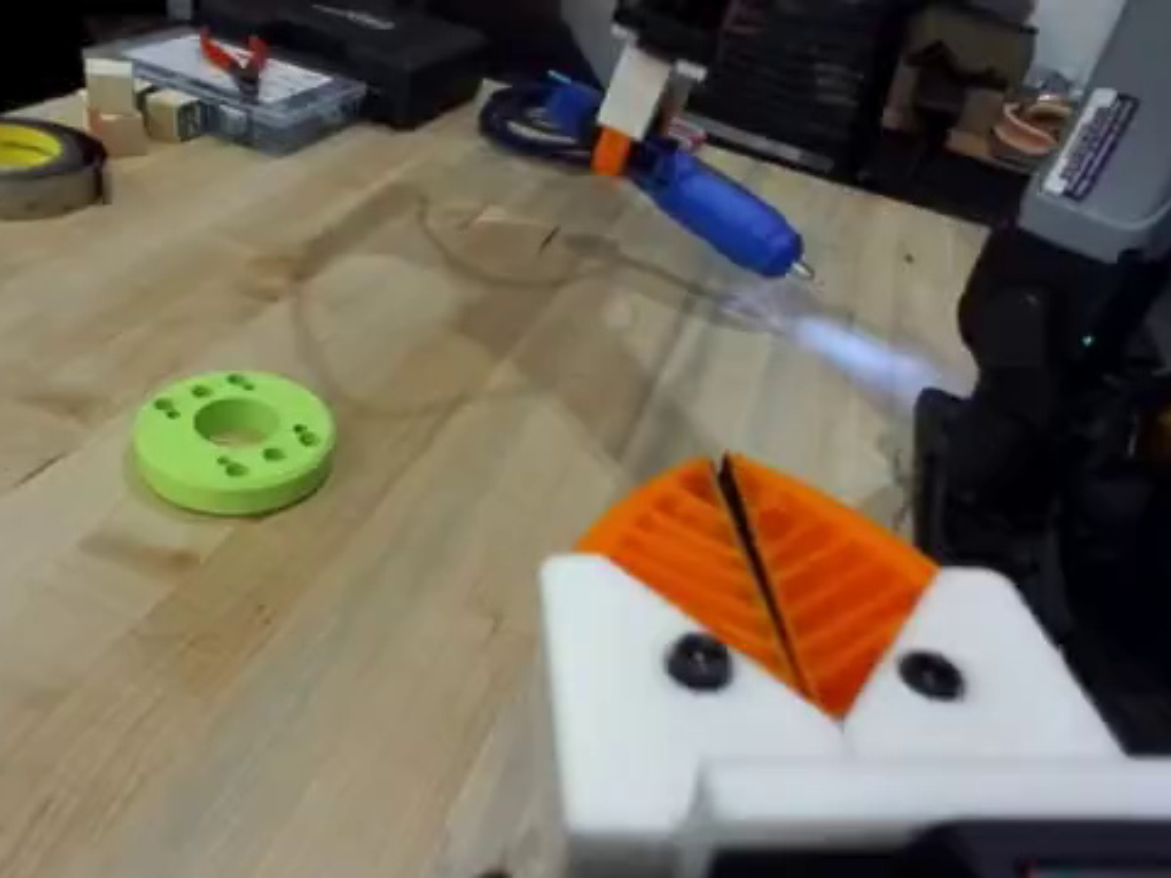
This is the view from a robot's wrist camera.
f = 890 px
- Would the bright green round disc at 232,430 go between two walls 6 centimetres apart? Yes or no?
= no
